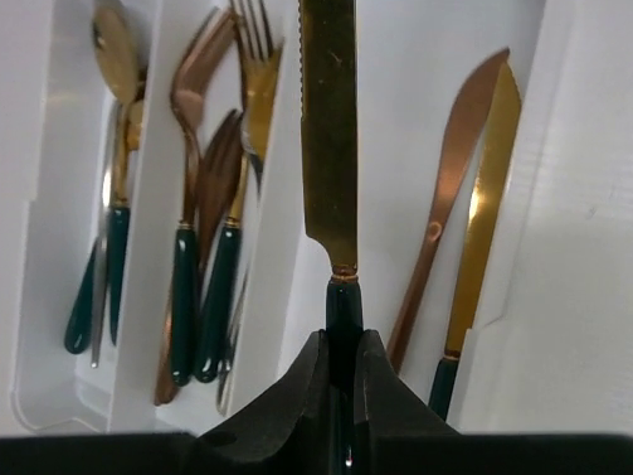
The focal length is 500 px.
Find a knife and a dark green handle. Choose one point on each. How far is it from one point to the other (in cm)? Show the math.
Knife: pixel (505, 110), depth ≈ 19.2 cm
Dark green handle: pixel (217, 310), depth ≈ 25.5 cm
Offset in the image plane ≈ 15.4 cm
Depth offset = 25.5 − 19.2 = 6.3 cm
Distance = √(offset in the image plane² + depth offset²) = √(15.4² + 6.3²) = 16.6 cm
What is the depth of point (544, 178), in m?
0.191
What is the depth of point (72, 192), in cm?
29.9
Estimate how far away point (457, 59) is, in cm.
20.2
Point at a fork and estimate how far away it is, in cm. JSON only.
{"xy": [256, 45], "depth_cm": 24.0}
